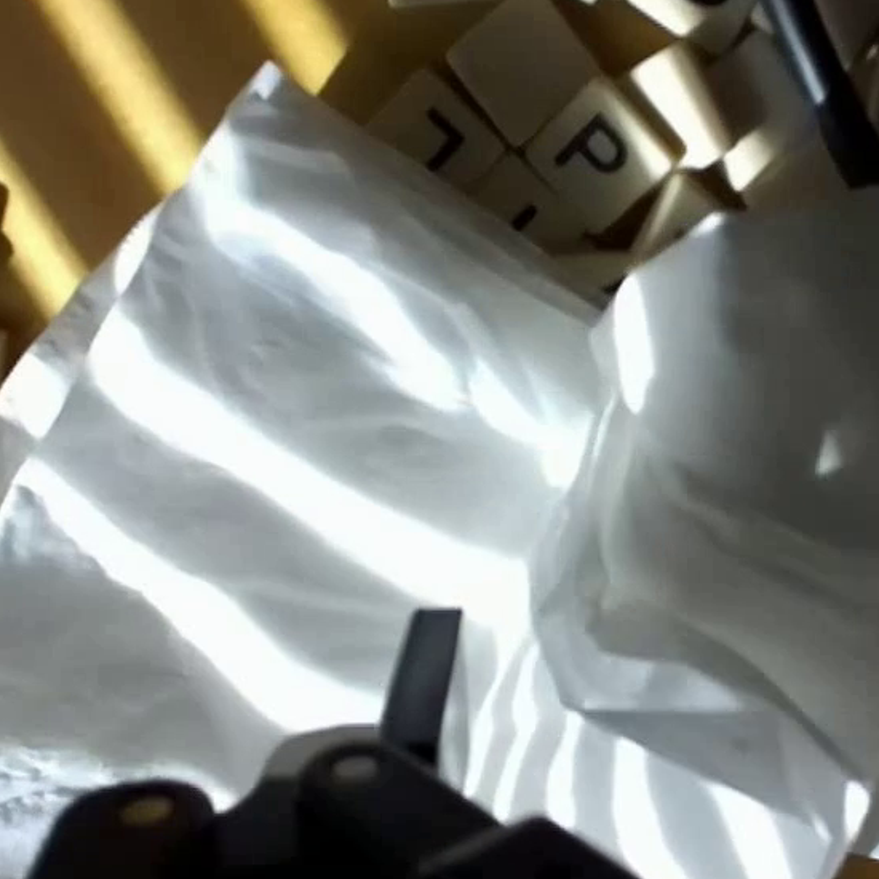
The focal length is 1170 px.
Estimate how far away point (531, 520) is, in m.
0.185
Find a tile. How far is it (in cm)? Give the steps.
Location: (520, 59)
Endpoints: (474, 100), (570, 28)
Span in pixels = sqrt((570 - 474)^2 + (100 - 28)^2) = 120 px
Physical span: about 1.9 cm
Depth = focal length * physical span / span in pixels = 1170 * 1.9 / 120 = 18.5 cm
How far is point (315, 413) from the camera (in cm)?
17.9
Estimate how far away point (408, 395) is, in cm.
18.0
